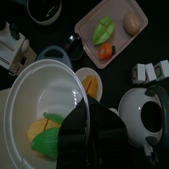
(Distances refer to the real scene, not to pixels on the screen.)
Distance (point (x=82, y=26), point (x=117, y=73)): 16 centimetres.
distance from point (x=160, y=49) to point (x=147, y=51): 4 centimetres.
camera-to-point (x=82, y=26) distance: 34 centimetres.
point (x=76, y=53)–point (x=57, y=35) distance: 9 centimetres.
